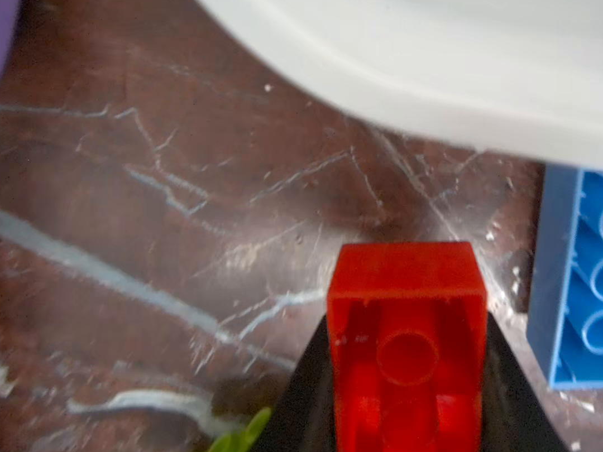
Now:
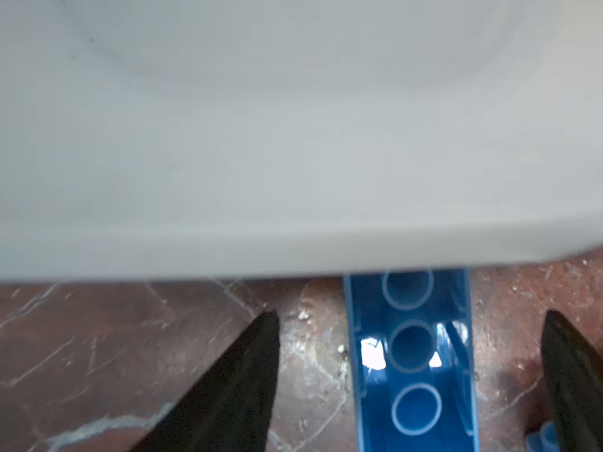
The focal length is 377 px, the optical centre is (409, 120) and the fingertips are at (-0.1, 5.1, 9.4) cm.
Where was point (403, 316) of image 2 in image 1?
out of view
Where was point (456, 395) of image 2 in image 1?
out of view
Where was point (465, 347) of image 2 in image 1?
out of view
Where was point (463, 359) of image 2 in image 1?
out of view
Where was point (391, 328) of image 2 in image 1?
[597, 260]
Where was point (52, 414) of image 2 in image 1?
[281, 277]
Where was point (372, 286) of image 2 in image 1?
[589, 220]
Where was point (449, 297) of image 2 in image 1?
out of view
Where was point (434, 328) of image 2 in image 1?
out of view
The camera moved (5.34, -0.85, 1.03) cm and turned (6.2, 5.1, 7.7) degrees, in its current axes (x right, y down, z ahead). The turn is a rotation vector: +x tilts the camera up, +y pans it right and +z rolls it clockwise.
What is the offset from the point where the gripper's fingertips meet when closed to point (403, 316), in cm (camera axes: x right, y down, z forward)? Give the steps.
Same point in image 1: out of view, so can't triangulate
Depth ≈ 9.7 cm
Right of the camera ≈ -0.2 cm
Down from the camera ≈ 4.7 cm
Offset = (right, down, depth) - fingertips = (-0.2, 4.7, 9.7) - (-0.1, 5.1, 9.4) = (-0.1, -0.4, 0.3) cm
Between the fingers? yes
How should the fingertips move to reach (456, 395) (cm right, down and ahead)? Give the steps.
Same point in image 1: out of view, so can't triangulate
Depth ≈ 10.1 cm
Right of the camera ≈ 1.3 cm
Down from the camera ≈ 6.9 cm
Offset = (right, down, depth) - fingertips = (1.3, 6.9, 10.1) - (-0.1, 5.1, 9.4) = (1.4, 1.8, 0.7) cm
Between the fingers? no
